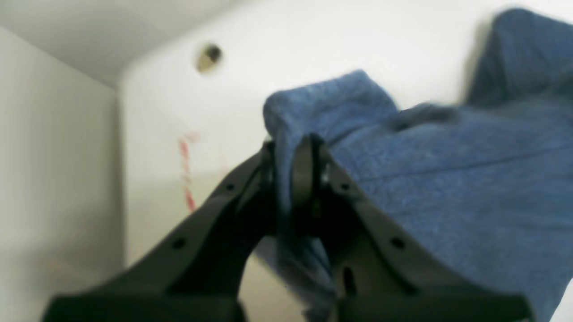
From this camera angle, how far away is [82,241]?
0.490 m

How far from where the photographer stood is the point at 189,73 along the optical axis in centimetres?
49.9

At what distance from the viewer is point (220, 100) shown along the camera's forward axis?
0.449 metres

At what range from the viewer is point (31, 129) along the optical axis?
44.7 centimetres

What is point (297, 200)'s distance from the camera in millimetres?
96

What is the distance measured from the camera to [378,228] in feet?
0.222

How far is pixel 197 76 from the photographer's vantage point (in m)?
0.487

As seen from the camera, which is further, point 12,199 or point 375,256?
point 12,199

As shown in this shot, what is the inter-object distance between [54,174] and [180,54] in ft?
1.137

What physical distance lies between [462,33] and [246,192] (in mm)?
381

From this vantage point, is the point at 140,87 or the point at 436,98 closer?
the point at 436,98

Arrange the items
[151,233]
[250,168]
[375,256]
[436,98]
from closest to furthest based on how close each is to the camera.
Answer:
[375,256] < [250,168] < [436,98] < [151,233]

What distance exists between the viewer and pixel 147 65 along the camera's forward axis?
56.2 centimetres

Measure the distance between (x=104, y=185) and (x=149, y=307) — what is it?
65.0cm

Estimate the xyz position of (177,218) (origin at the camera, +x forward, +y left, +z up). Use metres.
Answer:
(0.420, 0.195, -0.096)

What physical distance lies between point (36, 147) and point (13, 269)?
217mm

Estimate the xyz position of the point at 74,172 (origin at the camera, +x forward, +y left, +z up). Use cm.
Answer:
(50.3, 45.4, -1.8)

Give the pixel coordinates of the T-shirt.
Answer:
(448, 188)
